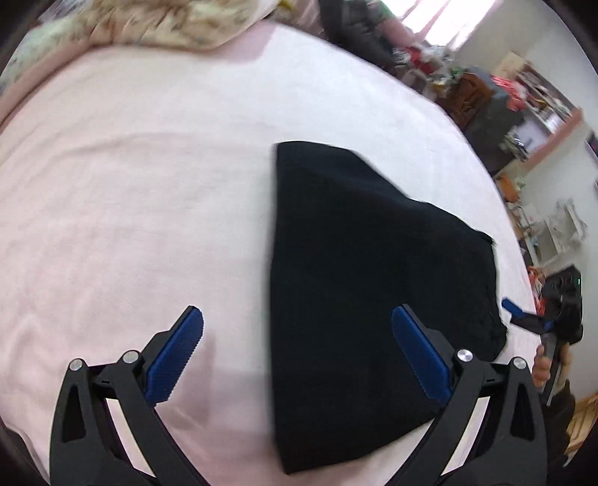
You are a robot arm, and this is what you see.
> camera distance: pixel column 307, row 389 less than pixel column 286, row 179?
yes
> Distance of pixel column 156, row 222 from the lens? Roughly is fine. Reply in plain English.
The camera is separated from pixel column 156, row 222 by 155 mm.
> Tell me how far into the scene pixel column 208, row 424 sits, measured from the camera. Roughly is fine. Reply in plain English.
Looking through the camera, pixel column 208, row 424 is about 107 mm away.
> Roughly how far is pixel column 307, row 389 from pixel column 418, row 191 in the actual scene? Roughly is fine. Reply in plain English.
Taking depth into account, pixel column 307, row 389 and pixel column 418, row 191 are 357 mm apart.
> Work out how far pixel column 418, row 191 is from the camera's viewpoint. Roughly is fine. Reply in plain English.
The range from the camera to pixel column 418, row 191 is 356 mm.
> From the camera, how far is pixel column 438, row 164? Roughly is fine. Reply in plain English.
Along the camera's viewing axis, pixel column 438, row 164 is 482 mm out.
> Estimate the camera's range to pixel column 227, row 352. Roughly is fine. Reply in plain English.
The range from the camera to pixel column 227, row 352 is 138 mm.
